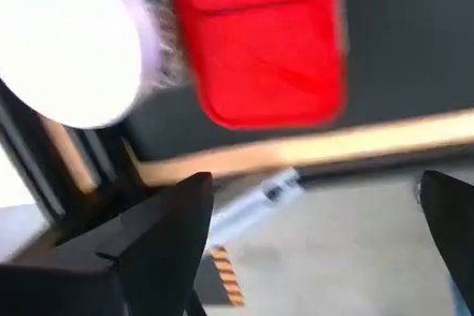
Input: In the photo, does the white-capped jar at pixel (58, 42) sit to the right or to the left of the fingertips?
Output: Left.
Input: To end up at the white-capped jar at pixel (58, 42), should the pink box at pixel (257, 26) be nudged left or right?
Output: Left.
